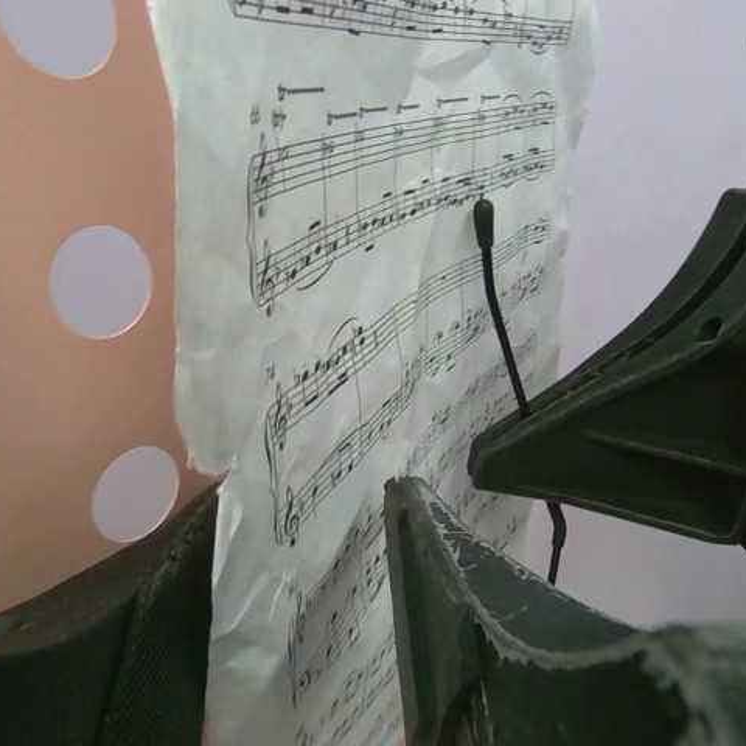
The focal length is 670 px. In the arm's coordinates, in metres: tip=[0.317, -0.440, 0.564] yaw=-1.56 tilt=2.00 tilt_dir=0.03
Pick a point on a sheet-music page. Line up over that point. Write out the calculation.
Sheet-music page: at (373, 109)
Going straight down, the gripper lands at: (318, 492)
Offset right in the image ~ 0.006 m
Offset up in the image ~ 0.018 m
Image right, in the arm's axes = (cos(yaw), sin(yaw)) = (cos(-1.56), sin(-1.56)) = (0.011, -1.000)
Image up, in the arm's axes = (-sin(yaw), cos(yaw)) = (1.000, 0.011)
Move = offset right * image right + offset up * image up = 0.006 * (0.011, -1.000) + 0.018 * (1.000, 0.011) = (0.018, -0.006) m
Goal = tip + move = (0.317, -0.440) + (0.018, -0.006) = (0.335, -0.446) m
Length of the move = sqrt(0.018**2 + (-0.006)**2) = 0.019 m
Already lined up (within 0.02 m)? 0.019 < 0.02, so yes
